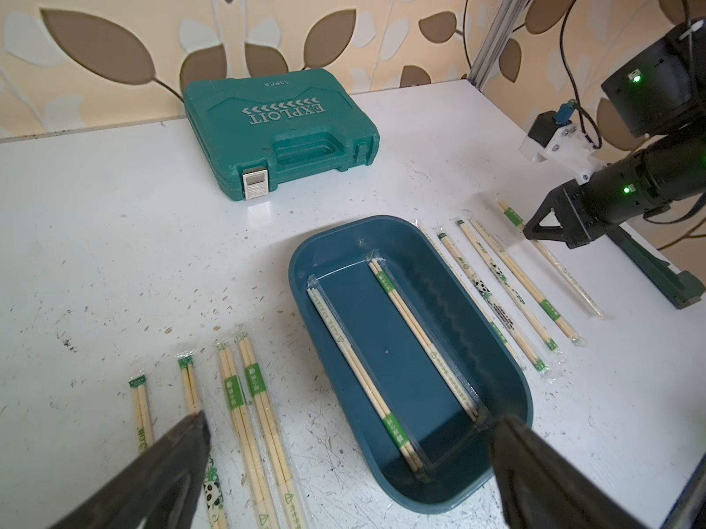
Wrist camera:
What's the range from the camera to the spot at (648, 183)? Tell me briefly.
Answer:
0.277 m from the camera.
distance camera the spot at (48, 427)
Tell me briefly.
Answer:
Around 0.240 m.
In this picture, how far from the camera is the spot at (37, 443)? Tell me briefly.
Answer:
0.234 m or so.
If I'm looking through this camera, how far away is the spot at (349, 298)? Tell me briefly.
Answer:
0.348 m or so.
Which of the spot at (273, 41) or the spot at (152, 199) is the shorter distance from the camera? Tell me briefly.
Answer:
Going with the spot at (152, 199).
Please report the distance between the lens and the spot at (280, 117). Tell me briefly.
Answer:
0.419 m or so.
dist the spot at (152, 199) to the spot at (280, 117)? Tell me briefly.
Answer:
Close to 0.197 m.
